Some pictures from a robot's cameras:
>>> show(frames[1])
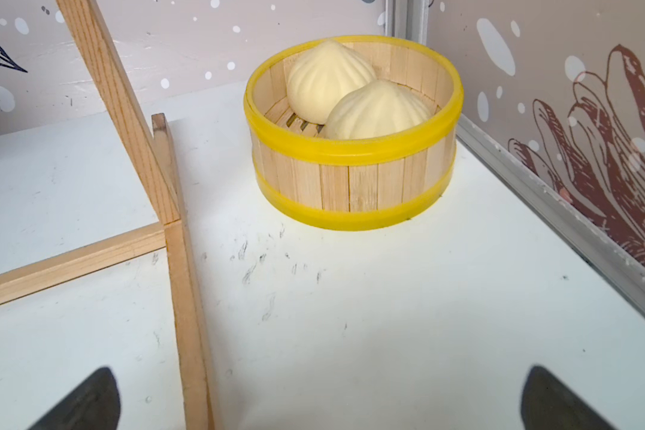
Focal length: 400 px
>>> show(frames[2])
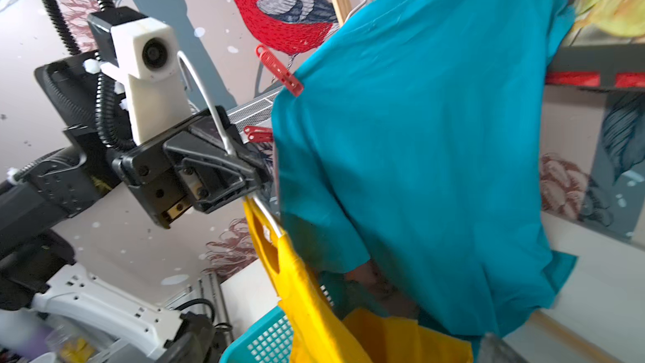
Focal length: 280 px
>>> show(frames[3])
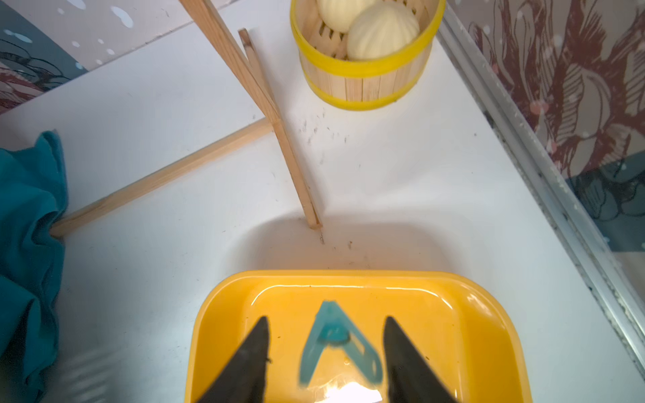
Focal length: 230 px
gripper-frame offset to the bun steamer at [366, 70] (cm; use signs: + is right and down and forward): 4.1, -9.4, 19.3
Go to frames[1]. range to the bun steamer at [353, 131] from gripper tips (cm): 18.2
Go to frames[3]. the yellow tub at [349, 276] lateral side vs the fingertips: right
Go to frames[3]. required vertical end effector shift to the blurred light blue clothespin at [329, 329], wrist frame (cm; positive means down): 12.3
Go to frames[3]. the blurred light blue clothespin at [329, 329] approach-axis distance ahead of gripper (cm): 8.7
